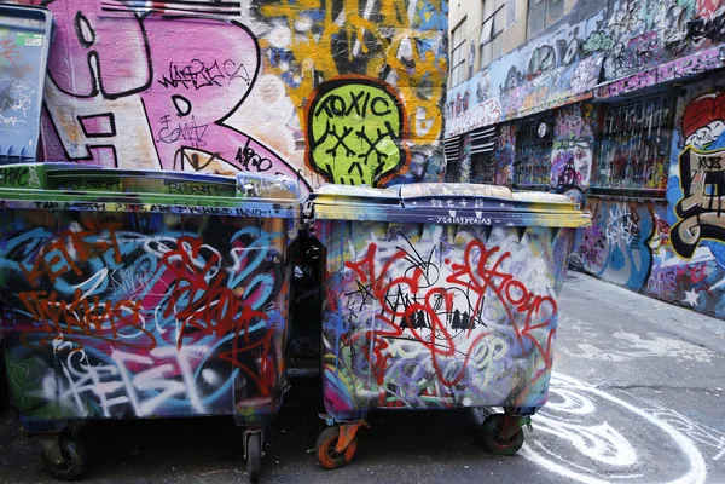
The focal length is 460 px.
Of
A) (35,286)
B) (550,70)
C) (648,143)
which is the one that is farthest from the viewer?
(550,70)

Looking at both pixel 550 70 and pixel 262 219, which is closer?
pixel 262 219

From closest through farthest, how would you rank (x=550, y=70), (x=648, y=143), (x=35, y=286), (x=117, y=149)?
(x=35, y=286) → (x=117, y=149) → (x=648, y=143) → (x=550, y=70)

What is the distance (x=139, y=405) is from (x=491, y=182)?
12.6m

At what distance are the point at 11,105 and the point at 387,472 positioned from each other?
15.8 ft

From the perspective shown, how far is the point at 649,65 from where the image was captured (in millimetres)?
7102

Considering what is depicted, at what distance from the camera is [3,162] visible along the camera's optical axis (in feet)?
13.5

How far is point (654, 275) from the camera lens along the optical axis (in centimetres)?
718

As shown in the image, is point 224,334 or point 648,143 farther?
point 648,143

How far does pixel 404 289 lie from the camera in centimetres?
273

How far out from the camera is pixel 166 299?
2.56 m

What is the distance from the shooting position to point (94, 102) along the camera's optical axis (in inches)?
198

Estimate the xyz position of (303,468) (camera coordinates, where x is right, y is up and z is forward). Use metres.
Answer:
(-0.36, -1.40, 2.84)

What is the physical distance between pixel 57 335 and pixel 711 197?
735cm

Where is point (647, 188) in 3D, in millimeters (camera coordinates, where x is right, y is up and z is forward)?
(4575, 865, 7410)

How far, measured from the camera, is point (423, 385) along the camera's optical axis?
282 centimetres

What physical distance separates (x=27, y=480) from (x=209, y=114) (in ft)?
12.3

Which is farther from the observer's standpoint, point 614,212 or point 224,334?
point 614,212

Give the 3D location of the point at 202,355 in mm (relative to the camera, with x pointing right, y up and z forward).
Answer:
(-914, -645, 2631)

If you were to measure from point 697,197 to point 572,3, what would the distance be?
5195 mm

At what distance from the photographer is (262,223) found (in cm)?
258

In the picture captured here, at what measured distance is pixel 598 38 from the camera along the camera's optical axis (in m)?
8.36

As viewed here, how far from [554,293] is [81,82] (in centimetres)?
515
